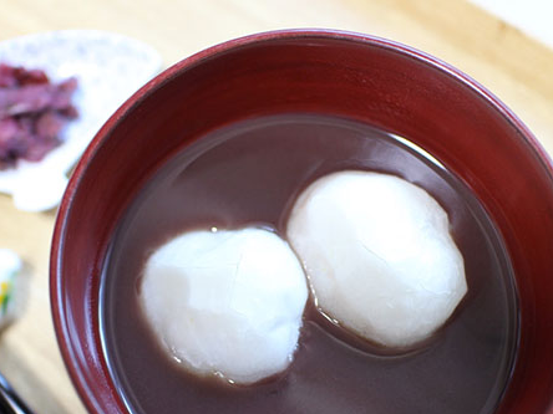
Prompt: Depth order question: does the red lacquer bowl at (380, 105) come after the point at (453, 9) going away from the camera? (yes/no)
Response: no

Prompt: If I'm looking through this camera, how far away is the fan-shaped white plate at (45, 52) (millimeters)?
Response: Roughly 299 millimeters from the viewpoint.

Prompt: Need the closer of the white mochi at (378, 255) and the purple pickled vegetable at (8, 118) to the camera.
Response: Should be the white mochi.

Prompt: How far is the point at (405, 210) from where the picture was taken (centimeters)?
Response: Looks like 23.2 centimeters.

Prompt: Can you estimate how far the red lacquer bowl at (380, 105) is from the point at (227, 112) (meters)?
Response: Close to 0.040 meters.

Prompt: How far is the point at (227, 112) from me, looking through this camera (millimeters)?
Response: It's 243 millimeters away.

